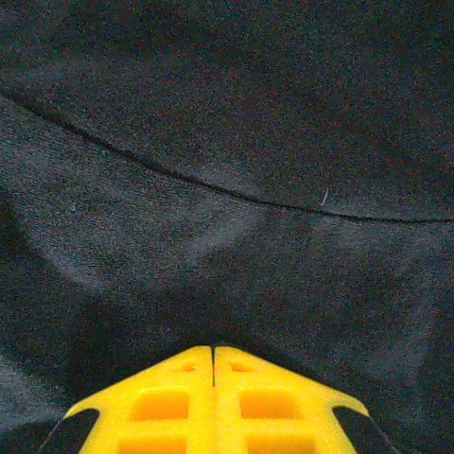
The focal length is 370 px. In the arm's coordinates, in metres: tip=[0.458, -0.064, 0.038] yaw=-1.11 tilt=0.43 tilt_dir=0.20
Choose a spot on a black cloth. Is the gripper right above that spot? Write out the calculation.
Black cloth: pixel (280, 180)
Where the gripper would land: (211, 358)
Offset right in the image ~ 0.019 m
Offset up in the image ~ 0.047 m
Image right, in the arm's axes = (cos(yaw), sin(yaw)) = (cos(-1.11), sin(-1.11)) = (0.445, -0.896)
Image up, in the arm's axes = (-sin(yaw), cos(yaw)) = (0.896, 0.445)
Move = offset right * image right + offset up * image up = 0.019 * (0.445, -0.896) + 0.047 * (0.896, 0.445) = (0.051, 0.004) m
New position = tip + move = (0.458, -0.064) + (0.051, 0.004) = (0.509, -0.060) m
Length of the move = sqrt(0.051**2 + 0.004**2) = 0.051 m
Lined up (within 0.02 m)? 0.051 >= 0.02, so no
